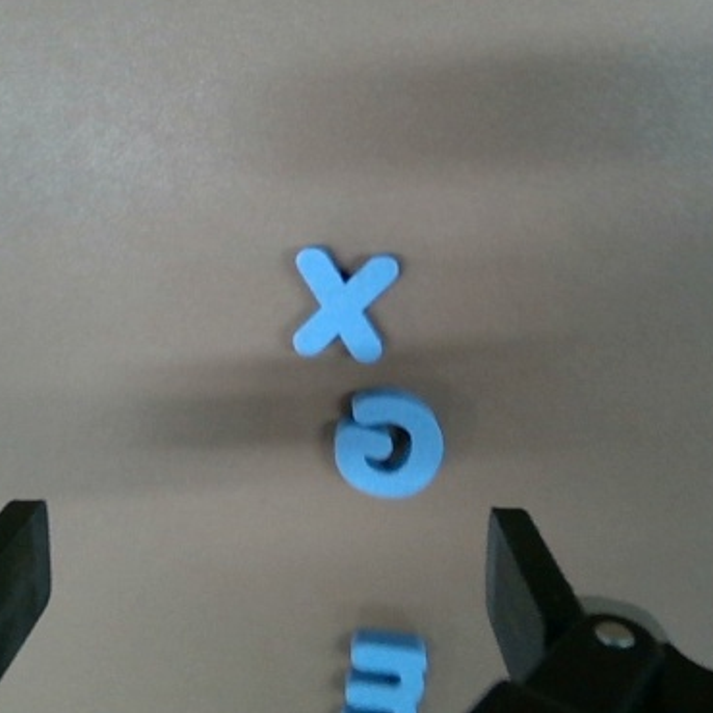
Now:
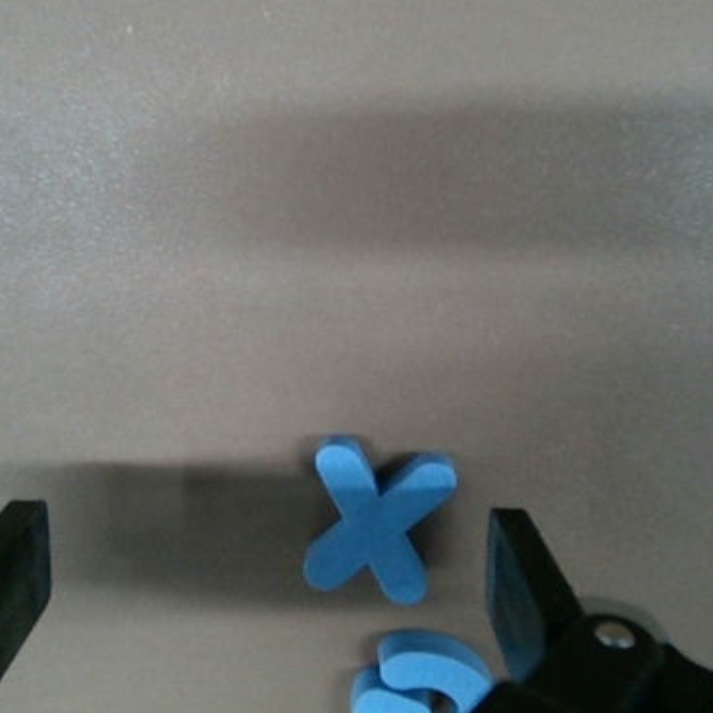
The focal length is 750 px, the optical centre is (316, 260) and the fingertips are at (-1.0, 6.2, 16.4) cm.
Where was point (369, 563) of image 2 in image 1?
[339, 332]
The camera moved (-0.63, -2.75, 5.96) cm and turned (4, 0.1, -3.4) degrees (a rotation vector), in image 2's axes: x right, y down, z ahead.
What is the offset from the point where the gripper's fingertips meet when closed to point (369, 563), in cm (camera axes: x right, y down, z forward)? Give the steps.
Match in image 1: (339, 332)
Lens distortion: small
Without the rotation = (339, 332) rotated by (-4, -0.1, 3.4) degrees = (332, 386)
Shift in y = 386 - 563 = -177 px
Pixels from centre = 386 - 260 = 126 px
Depth = (focal length * move down - pixels from centre * move ahead) / shift = (750 * (-2.75) - 126 * 5.96) / (-177) = (-2062.5 - 750.96) / (-177) = -2813.46 / (-177) = 15.9 cm
Right of the camera = (x - centre x) * depth / focal length = (369 - 316) * 15.9 / 750 = 1.1 cm
Down from the camera = (y - centre y) * depth / focal length = (563 - 260) * 15.9 / 750 = 6.4 cm
Offset = (right, down, depth) - fingertips = (1.1, 6.4, 15.9) - (-1.0, 6.2, 16.4) = (2.1, 0.2, -0.5) cm
Is that point where the fingertips would close? maybe
